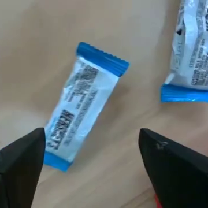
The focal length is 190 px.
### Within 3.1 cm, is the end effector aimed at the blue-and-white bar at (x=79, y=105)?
Yes.

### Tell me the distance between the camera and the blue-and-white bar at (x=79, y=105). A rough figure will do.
About 12 cm.

